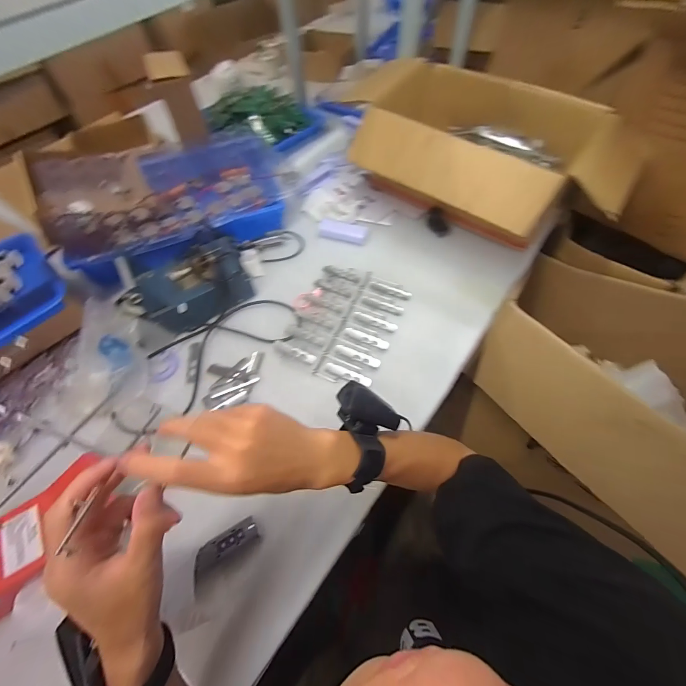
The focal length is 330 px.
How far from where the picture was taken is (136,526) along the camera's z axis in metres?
0.218

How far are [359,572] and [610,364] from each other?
0.754 m

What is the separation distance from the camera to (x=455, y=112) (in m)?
0.745

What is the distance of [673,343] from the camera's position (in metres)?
0.660

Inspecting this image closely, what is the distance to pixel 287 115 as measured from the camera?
906mm

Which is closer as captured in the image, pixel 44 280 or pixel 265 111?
pixel 44 280

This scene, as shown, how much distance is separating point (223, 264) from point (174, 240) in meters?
0.107

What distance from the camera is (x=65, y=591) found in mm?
205

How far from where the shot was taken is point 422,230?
0.701m

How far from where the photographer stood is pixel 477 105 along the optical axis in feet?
2.351

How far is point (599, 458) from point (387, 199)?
0.650 m

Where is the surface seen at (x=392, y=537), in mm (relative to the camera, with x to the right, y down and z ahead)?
(85, 338, 568)

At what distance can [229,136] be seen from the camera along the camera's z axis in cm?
75.1

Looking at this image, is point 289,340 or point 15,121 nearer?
point 289,340

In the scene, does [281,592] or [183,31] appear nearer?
[281,592]

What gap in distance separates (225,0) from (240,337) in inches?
93.15

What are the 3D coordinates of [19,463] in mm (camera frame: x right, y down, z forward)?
(-483, 180, 487)

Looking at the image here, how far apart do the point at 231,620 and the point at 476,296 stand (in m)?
0.620

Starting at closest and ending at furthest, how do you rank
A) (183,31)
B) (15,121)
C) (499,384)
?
1. (499,384)
2. (15,121)
3. (183,31)

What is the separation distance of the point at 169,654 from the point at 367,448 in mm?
236

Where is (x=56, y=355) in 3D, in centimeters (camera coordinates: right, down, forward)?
(-50.2, 2.2, 57.2)

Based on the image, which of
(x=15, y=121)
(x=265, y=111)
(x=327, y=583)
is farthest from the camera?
(x=15, y=121)

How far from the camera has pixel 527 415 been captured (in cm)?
62.5
